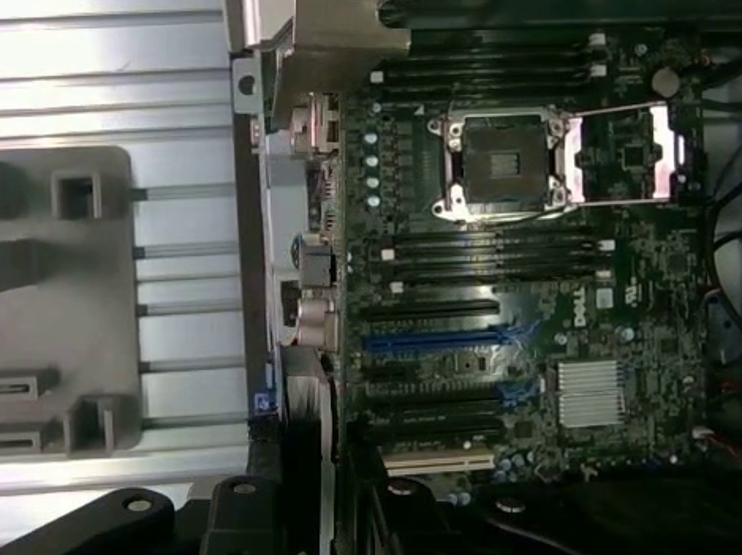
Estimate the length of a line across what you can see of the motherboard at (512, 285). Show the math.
Real span ≈ 30.4 cm
Edge pixels: (511, 31), (514, 480)
Apparent span = √((514 - 511)² + (480 - 31)²) = 449 px
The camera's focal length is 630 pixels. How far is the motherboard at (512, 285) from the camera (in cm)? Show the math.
Distance = focal length · real span / apparent span = 630 · 30.4 / 449 = 42.7 cm
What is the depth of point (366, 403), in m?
0.42
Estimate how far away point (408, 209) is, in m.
0.41
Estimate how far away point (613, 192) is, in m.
0.42
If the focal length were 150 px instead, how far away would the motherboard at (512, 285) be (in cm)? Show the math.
Distance = focal length · real span / apparent span = 150 · 30.4 / 449 = 10.2 cm
